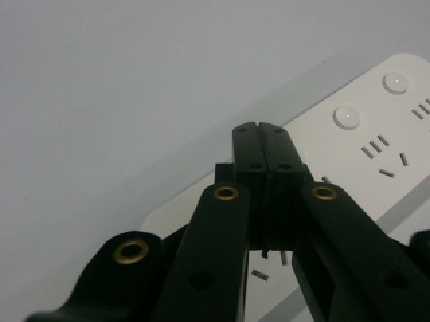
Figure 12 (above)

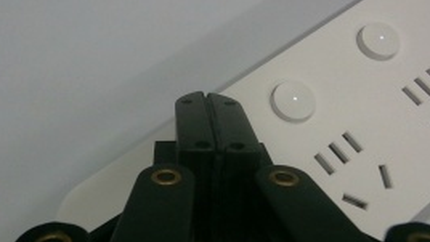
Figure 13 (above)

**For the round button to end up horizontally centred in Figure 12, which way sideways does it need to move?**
left

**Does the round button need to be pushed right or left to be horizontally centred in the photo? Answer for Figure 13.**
left

